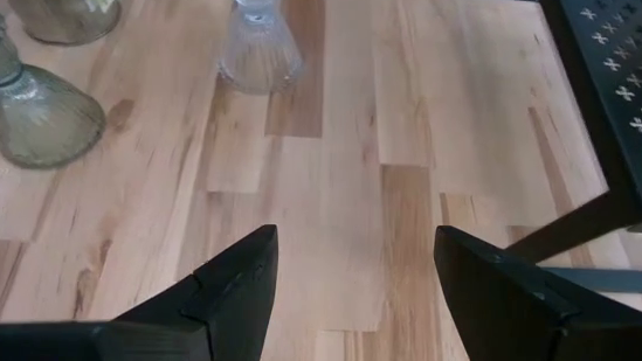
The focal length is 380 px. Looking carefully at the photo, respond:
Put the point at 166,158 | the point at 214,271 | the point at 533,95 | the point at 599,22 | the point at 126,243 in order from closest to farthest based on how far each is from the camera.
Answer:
the point at 214,271
the point at 599,22
the point at 126,243
the point at 166,158
the point at 533,95

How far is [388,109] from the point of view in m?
0.313

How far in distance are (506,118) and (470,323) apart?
11.00 inches

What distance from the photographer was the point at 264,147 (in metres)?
0.285

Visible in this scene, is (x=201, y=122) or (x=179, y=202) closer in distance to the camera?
(x=179, y=202)

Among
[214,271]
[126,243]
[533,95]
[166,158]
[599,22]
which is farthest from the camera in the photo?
[533,95]

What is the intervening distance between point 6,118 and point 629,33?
1.138 feet

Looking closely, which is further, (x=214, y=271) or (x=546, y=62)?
(x=546, y=62)

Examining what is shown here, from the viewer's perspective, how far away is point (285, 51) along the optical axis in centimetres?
31.4

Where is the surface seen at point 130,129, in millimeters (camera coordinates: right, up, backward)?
(-144, 39, -283)

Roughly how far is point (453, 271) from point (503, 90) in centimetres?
29.4

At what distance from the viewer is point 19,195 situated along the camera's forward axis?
0.251 m

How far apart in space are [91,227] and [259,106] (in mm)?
146

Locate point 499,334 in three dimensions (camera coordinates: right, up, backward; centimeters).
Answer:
(3.5, -3.1, -7.4)

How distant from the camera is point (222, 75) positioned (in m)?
0.314

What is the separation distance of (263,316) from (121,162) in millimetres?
227

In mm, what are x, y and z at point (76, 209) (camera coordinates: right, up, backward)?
(-163, -19, -251)

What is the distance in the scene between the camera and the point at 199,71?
31.4 centimetres

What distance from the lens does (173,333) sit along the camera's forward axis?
0.046 meters

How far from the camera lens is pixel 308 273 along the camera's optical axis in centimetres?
24.5

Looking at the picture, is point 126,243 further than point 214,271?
Yes

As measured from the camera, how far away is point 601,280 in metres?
0.259

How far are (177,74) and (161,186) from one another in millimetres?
104
